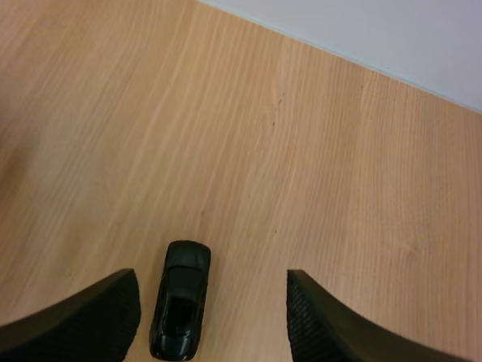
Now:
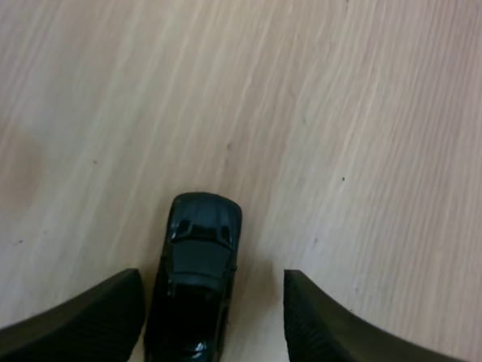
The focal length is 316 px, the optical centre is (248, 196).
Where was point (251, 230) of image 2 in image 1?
[217, 265]
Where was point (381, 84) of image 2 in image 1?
[296, 172]
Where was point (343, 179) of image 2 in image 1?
[275, 231]
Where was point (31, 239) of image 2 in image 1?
[77, 273]
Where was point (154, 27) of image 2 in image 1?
[157, 144]
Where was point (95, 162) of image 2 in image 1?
[119, 224]
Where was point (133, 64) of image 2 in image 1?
[144, 166]
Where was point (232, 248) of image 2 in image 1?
[205, 272]
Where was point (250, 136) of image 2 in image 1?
[216, 206]
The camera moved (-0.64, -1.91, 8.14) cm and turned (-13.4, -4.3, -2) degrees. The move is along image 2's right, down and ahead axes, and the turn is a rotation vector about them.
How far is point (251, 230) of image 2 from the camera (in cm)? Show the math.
Match in image 1: (217, 265)
Lens distortion: small
Without the rotation = (217, 265) rotated by (13.4, 4.3, 2) degrees = (240, 189)
Parallax in y = 189 - 230 = -41 px
Pixels from centre = 189 - 196 = -7 px
Depth = (focal length * move down - pixels from centre * move ahead) / parallax = (316 * (-1.91) - (-7) * 8.14) / (-41) = (-603.56 - (-56.98)) / (-41) = -546.58 / (-41) = 13.3 cm
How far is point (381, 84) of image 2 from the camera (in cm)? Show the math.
Match in image 1: (296, 172)
Lens distortion: small
Without the rotation = (296, 172) rotated by (13.4, 4.3, 2) degrees = (326, 96)
Parallax in x = 326 - 381 = -55 px
Pixels from centre = 326 - 248 = 78 px
Depth = (focal length * move right - pixels from centre * move ahead) / parallax = (316 * (-0.64) - 78 * 8.14) / (-55) = (-202.24 - 634.92) / (-55) = -837.16 / (-55) = 15.2 cm
